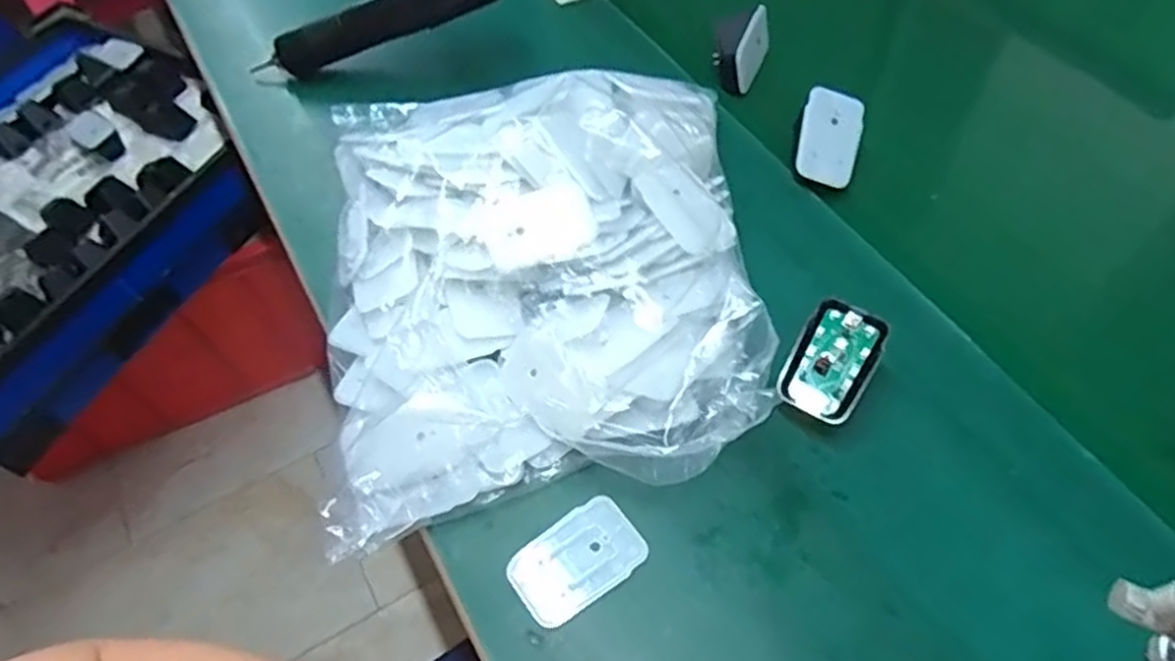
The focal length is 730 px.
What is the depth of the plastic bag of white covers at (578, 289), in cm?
46.0
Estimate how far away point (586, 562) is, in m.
0.391
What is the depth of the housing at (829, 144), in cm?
53.2
